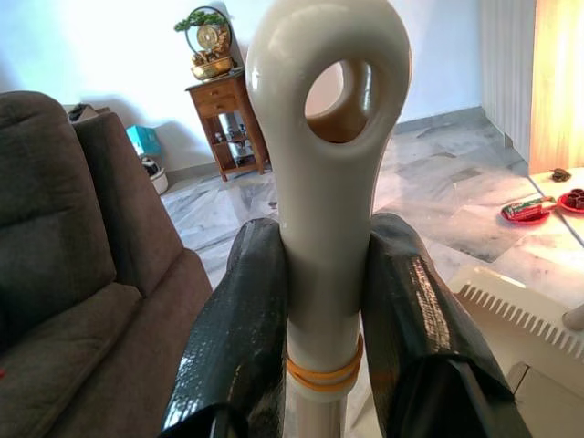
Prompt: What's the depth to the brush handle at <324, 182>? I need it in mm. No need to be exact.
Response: 70

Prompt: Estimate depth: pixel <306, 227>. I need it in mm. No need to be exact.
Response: 77

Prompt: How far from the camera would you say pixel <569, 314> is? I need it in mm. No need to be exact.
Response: 377

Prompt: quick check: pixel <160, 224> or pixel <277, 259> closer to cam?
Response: pixel <277, 259>

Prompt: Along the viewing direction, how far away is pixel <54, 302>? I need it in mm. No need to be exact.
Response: 752

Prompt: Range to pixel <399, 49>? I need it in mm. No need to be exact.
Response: 64

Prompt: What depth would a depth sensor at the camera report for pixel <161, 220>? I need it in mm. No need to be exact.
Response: 868

